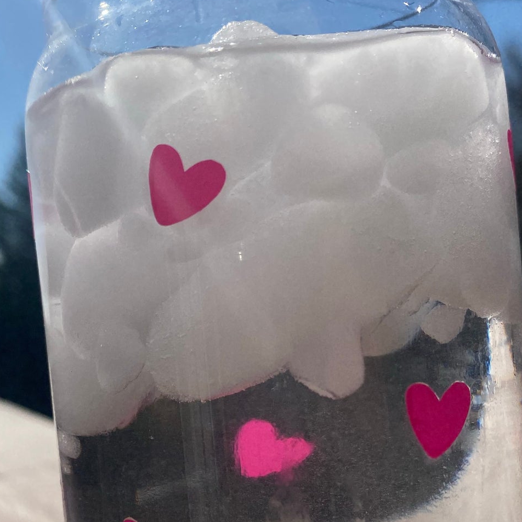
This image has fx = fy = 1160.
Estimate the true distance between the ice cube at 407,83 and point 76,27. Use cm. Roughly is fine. ~6 cm
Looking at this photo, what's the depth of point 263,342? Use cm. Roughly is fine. The depth is 16 cm.
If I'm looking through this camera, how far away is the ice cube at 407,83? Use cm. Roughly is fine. Approximately 16 cm.
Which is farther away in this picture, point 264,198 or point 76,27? Point 76,27, it's more distant.
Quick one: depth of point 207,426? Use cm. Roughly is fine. About 16 cm.
